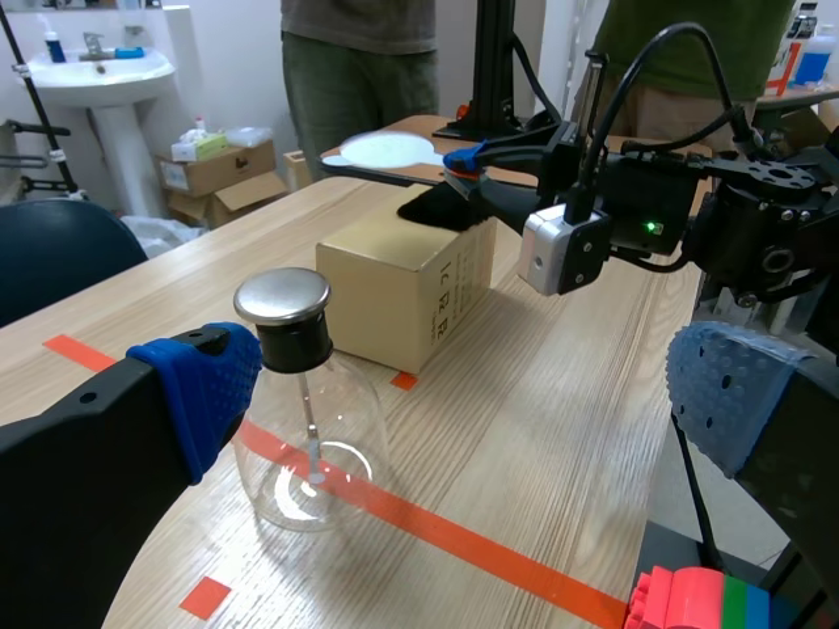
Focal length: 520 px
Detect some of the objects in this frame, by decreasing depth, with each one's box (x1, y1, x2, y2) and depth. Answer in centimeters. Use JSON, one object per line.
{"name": "white plastic bag", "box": [225, 127, 273, 148], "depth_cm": 222.0}
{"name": "brown cardboard box", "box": [168, 172, 287, 228], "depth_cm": 218.5}
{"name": "brown cardboard box", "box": [157, 142, 277, 197], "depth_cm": 218.2}
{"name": "metal faucet", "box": [81, 31, 113, 60], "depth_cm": 204.5}
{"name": "white plastic bag", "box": [122, 216, 207, 258], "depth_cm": 202.6}
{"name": "brown cardboard box", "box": [283, 151, 312, 191], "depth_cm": 201.5}
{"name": "white sink", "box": [29, 50, 176, 107], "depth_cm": 190.2}
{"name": "dark blue chair", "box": [0, 199, 147, 326], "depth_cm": 57.6}
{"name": "brown cardboard box", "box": [316, 186, 496, 373], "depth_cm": 40.3}
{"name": "clear glass bottle", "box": [233, 269, 389, 531], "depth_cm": 28.8}

